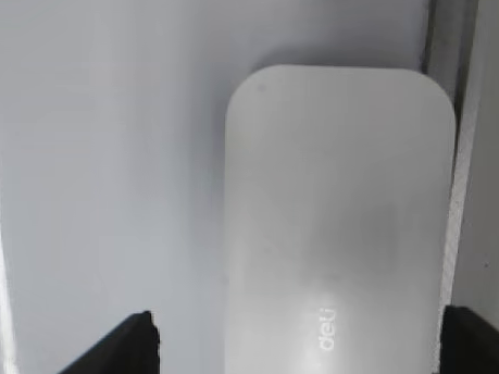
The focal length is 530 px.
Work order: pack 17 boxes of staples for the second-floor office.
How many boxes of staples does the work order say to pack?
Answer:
It says to pack 17 boxes of staples.
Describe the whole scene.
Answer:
A pale, rounded rectangular object with a small "deli" logo lies on a plain greyish surface, beside a straight raised edge on the right. Two dark gripper tips show at the bottom corners of the view. The picture is somewhat blurry.
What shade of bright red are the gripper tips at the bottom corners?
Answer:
The gripper tips are not red; they are black.
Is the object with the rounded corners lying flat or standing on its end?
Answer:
It is lying flat.
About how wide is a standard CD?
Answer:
A standard CD is about 12 centimetres across.
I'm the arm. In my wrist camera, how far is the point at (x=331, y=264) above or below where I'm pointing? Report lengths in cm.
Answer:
up 0.4 cm
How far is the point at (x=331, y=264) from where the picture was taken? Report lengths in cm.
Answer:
14.9 cm
